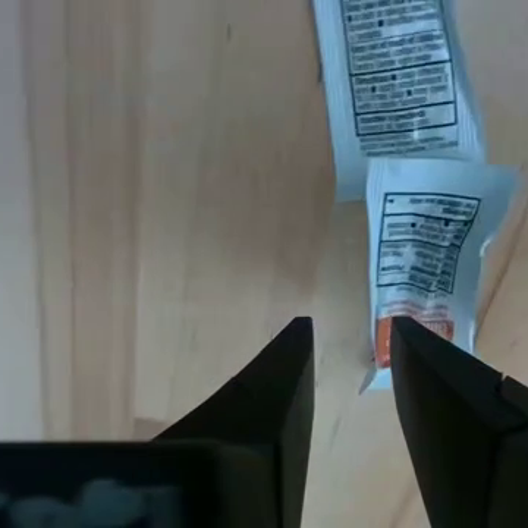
**Question:** Give the distance from the end effector fingertips to the white packet seen at x=402, y=110.
**Answer:** 52 millimeters

